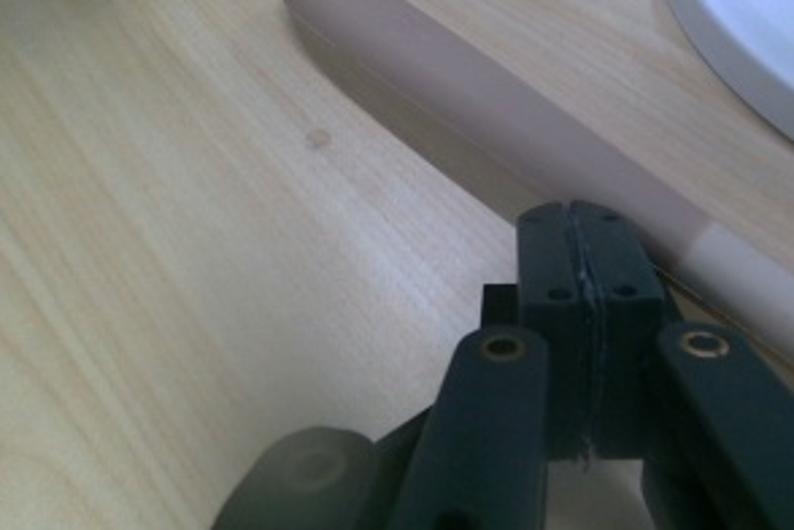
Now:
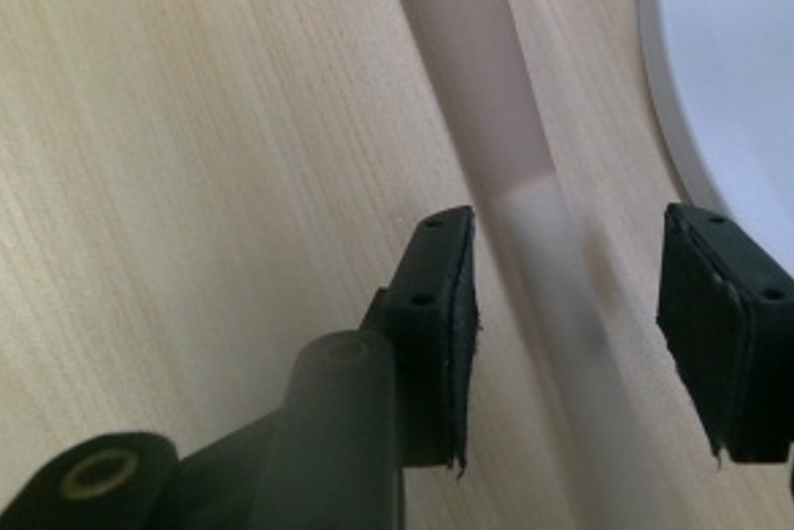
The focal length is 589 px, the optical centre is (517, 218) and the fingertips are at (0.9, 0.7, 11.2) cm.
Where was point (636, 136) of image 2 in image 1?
[776, 158]
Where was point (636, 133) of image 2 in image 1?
[775, 156]
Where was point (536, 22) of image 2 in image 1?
[627, 109]
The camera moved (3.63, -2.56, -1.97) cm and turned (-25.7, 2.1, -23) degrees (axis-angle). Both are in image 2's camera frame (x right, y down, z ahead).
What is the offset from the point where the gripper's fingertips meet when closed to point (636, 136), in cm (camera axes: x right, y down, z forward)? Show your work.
Same point in image 1: (776, 158)
Lens distortion: small
Corrected for the turn = (776, 158) rotated by (25.7, -2.1, 23) degrees = (838, -8)
Shift in x = 838 - 636 = 202 px
Pixels from centre = 838 - 517 = 321 px
Depth = (focal length * move right - pixels from centre * move ahead) / shift = (589 * 3.63 - 321 * (-1.97)) / 202 = (2138.07 - (-632.37)) / 202 = 2770.44 / 202 = 13.7 cm
Right of the camera = (x - centre x) * depth / focal length = (636 - 517) * 13.7 / 589 = 2.8 cm
Down from the camera = (y - centre y) * depth / focal length = (136 - 218) * 13.7 / 589 = -1.9 cm
Offset = (right, down, depth) - fingertips = (2.8, -1.9, 13.7) - (0.9, 0.7, 11.2) = (1.9, -2.6, 2.5) cm
Would the fingertips close on that exact spot? no
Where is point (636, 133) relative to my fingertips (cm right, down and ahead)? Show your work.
Same point in image 1: (775, 156)
Lens distortion: small
Corrected for the turn = (775, 156) rotated by (25.7, -2.1, 23) degrees = (838, -11)
Shift in x = 838 - 636 = 202 px
Pixels from centre = 838 - 517 = 321 px
Depth = (focal length * move right - pixels from centre * move ahead) / shift = (589 * 3.63 - 321 * (-1.97)) / 202 = (2138.07 - (-632.37)) / 202 = 2770.44 / 202 = 13.7 cm
Right of the camera = (x - centre x) * depth / focal length = (636 - 517) * 13.7 / 589 = 2.8 cm
Down from the camera = (y - centre y) * depth / focal length = (133 - 218) * 13.7 / 589 = -2.0 cm
Offset = (right, down, depth) - fingertips = (2.8, -2.0, 13.7) - (0.9, 0.7, 11.2) = (1.9, -2.7, 2.5) cm
Would the fingertips close on that exact spot? no
